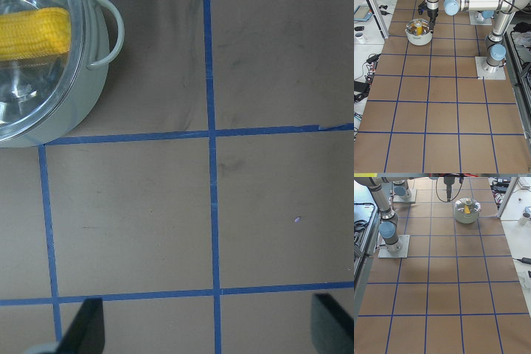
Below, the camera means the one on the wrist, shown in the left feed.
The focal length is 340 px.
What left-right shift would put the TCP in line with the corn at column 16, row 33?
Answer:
Left 197 mm
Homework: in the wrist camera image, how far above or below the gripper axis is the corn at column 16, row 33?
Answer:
Up 199 mm
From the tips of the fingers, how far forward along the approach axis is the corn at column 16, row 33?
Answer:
Approximately 244 mm
